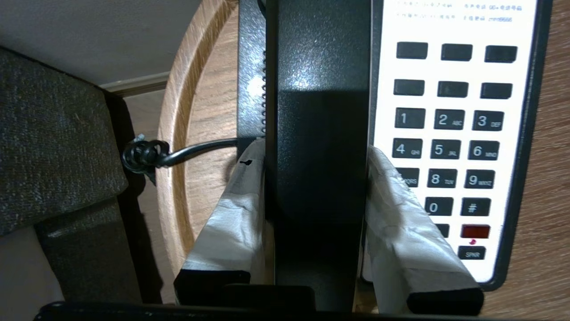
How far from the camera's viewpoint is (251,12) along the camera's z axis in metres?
0.16

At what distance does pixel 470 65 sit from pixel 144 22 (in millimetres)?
506

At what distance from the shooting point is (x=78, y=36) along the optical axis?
1.528ft

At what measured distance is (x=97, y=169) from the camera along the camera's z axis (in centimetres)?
55.8

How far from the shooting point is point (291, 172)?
109mm

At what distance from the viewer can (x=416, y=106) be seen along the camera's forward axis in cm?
14.1

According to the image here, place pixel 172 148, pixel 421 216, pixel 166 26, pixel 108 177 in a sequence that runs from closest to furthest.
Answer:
1. pixel 421 216
2. pixel 172 148
3. pixel 166 26
4. pixel 108 177

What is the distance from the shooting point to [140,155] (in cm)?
17.2

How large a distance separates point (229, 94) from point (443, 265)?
0.487ft

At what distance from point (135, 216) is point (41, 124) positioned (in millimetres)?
399

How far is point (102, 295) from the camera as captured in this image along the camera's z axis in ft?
1.76

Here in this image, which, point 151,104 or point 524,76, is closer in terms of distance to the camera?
point 524,76

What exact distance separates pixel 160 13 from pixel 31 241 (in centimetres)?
40.3

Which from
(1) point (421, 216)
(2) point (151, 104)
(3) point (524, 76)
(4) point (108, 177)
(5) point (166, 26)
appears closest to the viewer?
(1) point (421, 216)

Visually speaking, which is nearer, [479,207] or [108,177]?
[479,207]

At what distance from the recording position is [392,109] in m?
0.14

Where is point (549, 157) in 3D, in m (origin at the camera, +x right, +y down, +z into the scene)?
(0.176, -0.004, 0.191)

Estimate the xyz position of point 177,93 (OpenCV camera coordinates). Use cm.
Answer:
(-6.7, -4.3, 17.5)

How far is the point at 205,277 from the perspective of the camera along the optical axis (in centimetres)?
7.0

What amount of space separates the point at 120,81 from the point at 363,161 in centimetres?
76.7

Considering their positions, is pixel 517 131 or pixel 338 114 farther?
pixel 517 131

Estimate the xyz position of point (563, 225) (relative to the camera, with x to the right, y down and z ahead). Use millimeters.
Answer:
(188, 42, 194)

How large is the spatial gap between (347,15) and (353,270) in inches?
3.81
